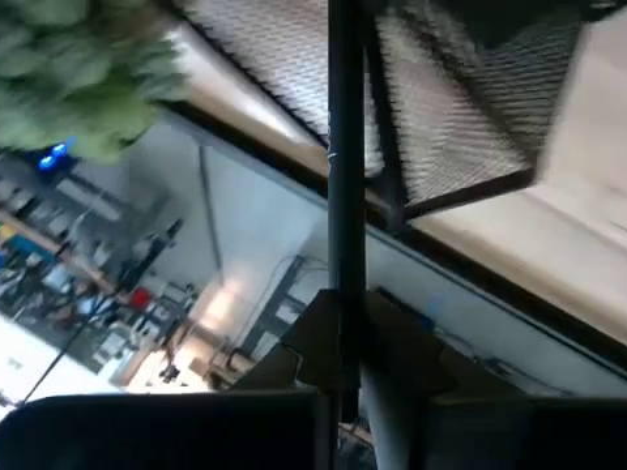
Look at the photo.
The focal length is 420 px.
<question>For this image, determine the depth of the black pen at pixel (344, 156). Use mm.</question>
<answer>97 millimeters</answer>
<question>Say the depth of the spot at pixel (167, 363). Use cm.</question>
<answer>388.7 centimeters</answer>
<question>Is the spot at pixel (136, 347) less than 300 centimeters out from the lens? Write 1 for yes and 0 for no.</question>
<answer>0</answer>
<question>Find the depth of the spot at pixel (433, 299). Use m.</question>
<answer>2.442 meters</answer>
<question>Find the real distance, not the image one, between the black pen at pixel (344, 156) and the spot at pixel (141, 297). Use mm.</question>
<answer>4230 millimeters</answer>
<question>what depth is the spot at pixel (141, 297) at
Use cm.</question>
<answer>396.3 centimeters</answer>
